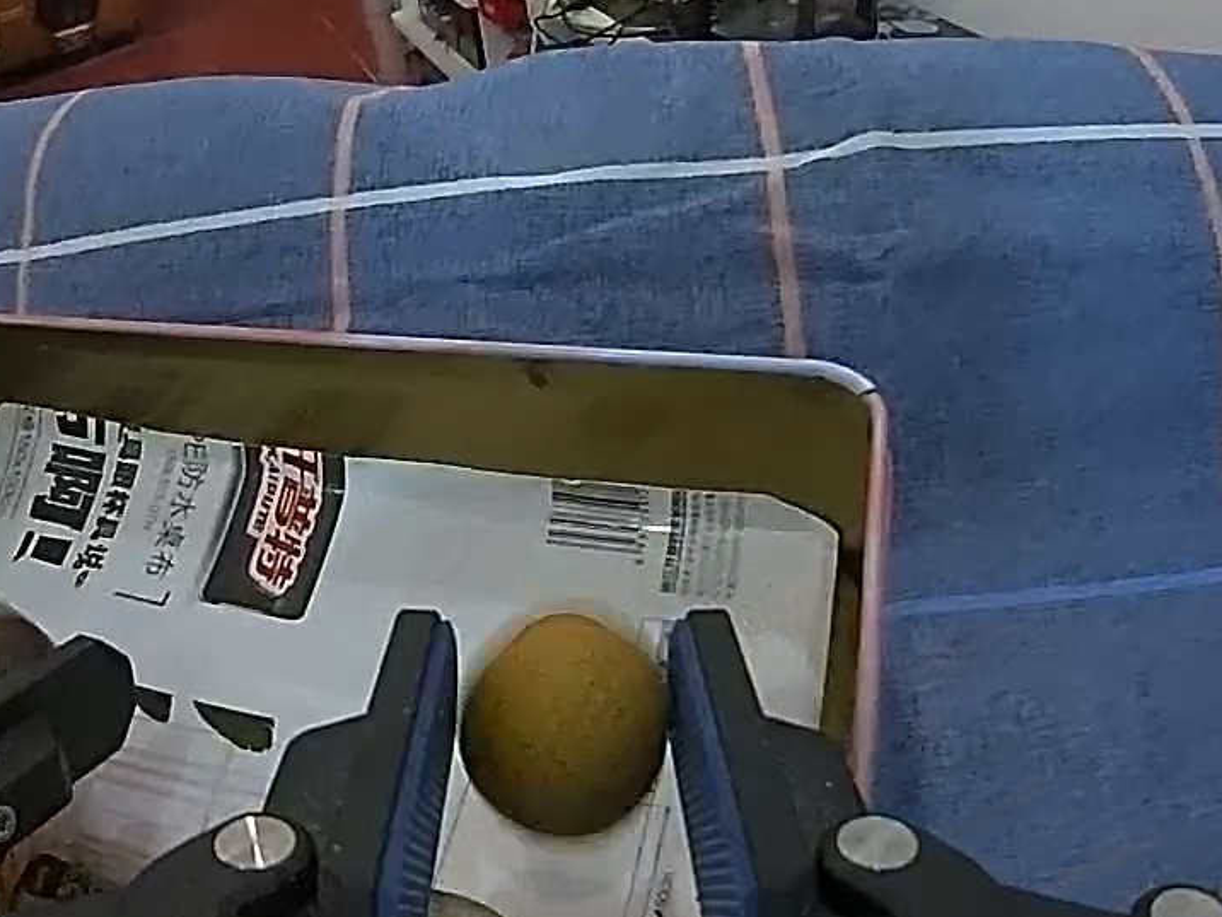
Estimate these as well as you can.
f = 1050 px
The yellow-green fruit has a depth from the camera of 4.1 inches.
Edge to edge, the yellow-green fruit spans 0.9 inches.
